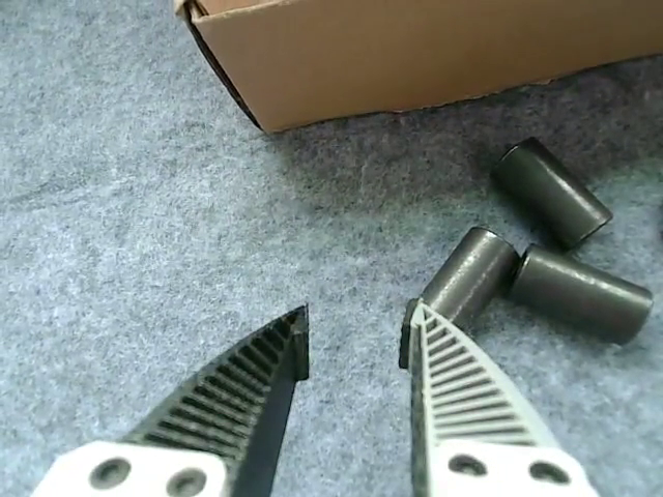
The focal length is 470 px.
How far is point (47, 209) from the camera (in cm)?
17.1
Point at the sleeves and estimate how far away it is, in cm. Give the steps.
Position in the image: (575, 294)
Opposite edges: (569, 324), (592, 267)
Span in pixels = √((592 − 569)² + (324 − 267)²) = 61 px
Physical span ≈ 1.7 cm
Depth = focal length × physical span / span in pixels = 470 × 1.7 / 61 = 13.1 cm
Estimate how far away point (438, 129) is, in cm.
15.3
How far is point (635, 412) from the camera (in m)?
0.127
